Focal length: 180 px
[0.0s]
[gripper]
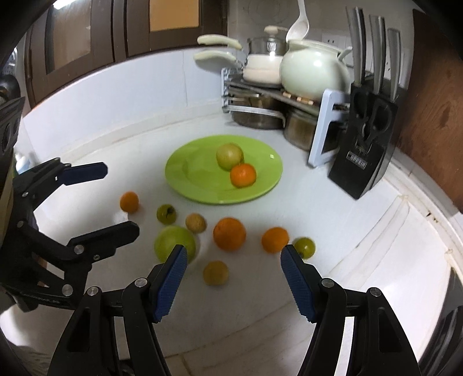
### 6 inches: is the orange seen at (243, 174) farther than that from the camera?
Yes

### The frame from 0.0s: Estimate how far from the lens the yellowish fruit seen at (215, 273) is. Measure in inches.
The camera's distance to the yellowish fruit seen at (215, 273) comes out to 7.0 inches.

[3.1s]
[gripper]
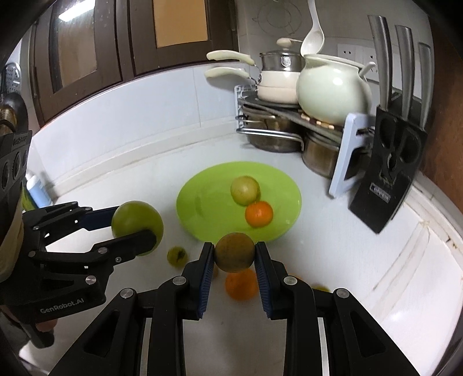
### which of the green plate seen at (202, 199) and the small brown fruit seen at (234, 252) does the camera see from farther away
Of the two, the green plate seen at (202, 199) and the small brown fruit seen at (234, 252), the farther is the green plate.

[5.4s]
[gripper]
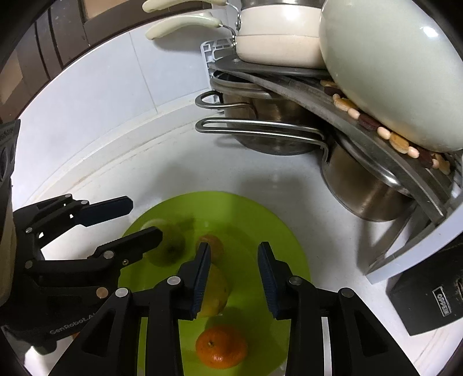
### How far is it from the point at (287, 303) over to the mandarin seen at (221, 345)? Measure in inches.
The direct distance between the point at (287, 303) and the mandarin seen at (221, 345) works out to 3.0 inches.

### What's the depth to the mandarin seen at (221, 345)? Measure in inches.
The scene depth at the mandarin seen at (221, 345) is 3.8 inches.

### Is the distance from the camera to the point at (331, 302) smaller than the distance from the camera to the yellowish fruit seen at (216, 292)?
Yes

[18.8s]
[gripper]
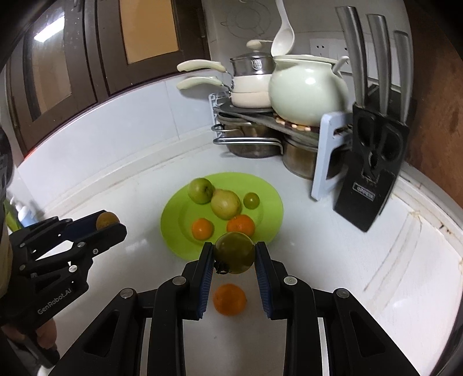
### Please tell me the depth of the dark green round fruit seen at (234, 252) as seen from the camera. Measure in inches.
Along the camera's viewing axis, the dark green round fruit seen at (234, 252) is 4.2 inches out.

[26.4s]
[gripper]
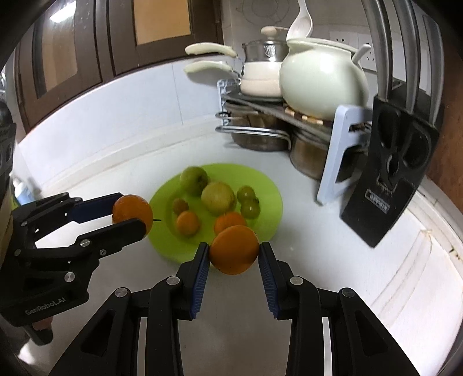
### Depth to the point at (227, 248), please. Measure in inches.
The distance from the camera to the point at (227, 248) is 4.3 inches.

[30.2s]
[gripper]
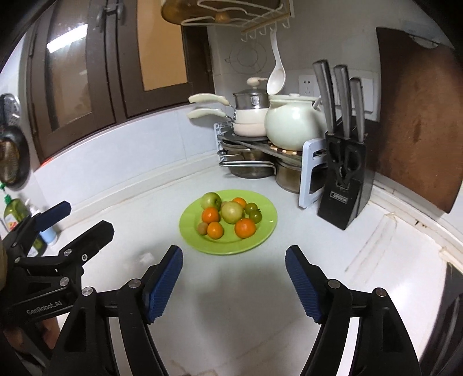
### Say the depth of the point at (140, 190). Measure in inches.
The distance between the lens and the point at (140, 190) is 22.4 inches.

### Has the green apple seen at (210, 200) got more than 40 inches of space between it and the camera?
No

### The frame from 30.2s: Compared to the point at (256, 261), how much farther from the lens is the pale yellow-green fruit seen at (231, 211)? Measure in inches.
From the viewpoint, the pale yellow-green fruit seen at (231, 211) is farther than the point at (256, 261) by approximately 2.5 inches.

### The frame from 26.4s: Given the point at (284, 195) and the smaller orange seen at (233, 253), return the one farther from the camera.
Of the point at (284, 195) and the smaller orange seen at (233, 253), the more remote from the camera is the point at (284, 195).

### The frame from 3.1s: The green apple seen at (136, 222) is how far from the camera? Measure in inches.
Looking through the camera, the green apple seen at (136, 222) is about 4.9 inches away.

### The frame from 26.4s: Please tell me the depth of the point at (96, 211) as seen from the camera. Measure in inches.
The z-distance from the camera to the point at (96, 211) is 4.8 inches.

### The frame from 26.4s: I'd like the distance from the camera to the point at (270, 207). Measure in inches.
Relative to the camera, the point at (270, 207) sits at a depth of 10.4 inches.

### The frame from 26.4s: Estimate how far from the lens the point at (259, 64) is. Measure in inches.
Looking through the camera, the point at (259, 64) is about 11.9 inches away.

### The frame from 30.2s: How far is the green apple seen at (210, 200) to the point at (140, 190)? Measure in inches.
A string stretched from the green apple seen at (210, 200) to the point at (140, 190) would measure 12.4 inches.

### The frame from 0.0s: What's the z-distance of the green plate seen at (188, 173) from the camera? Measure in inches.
Measured from the camera, the green plate seen at (188, 173) is 12.7 inches away.

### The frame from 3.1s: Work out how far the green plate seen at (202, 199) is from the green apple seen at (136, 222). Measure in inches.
The segment joining the green plate seen at (202, 199) and the green apple seen at (136, 222) has a length of 8.1 inches.

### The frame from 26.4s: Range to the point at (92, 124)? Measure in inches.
The estimated depth of the point at (92, 124) from the camera is 13.9 inches.

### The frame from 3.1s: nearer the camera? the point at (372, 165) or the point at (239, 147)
Comparing how far the point at (372, 165) and the point at (239, 147) are from the camera, the nearer is the point at (372, 165).

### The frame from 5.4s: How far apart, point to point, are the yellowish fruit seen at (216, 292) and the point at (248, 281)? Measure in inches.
The estimated distance from the point at (248, 281) to the yellowish fruit seen at (216, 292) is 1.8 inches.

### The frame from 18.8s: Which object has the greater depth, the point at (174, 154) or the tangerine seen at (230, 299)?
Looking at the point at (174, 154) and the tangerine seen at (230, 299), the one further back is the point at (174, 154).

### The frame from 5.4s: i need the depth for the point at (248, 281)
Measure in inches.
Seen from the camera, the point at (248, 281) lies at a depth of 6.2 inches.

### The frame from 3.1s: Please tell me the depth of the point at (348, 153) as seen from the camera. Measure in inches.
From where the picture was taken, the point at (348, 153) is about 9.3 inches away.

